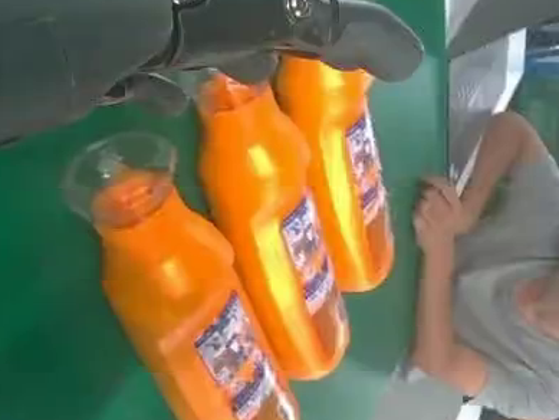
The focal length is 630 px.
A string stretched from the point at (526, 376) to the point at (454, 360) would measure 4.3in.
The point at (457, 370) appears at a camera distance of 37.6in.
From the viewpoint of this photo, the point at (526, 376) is 37.1in away.
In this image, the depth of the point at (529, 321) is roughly 36.3in.
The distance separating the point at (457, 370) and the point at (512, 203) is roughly 11.3in.
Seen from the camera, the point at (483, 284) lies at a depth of 37.2in.
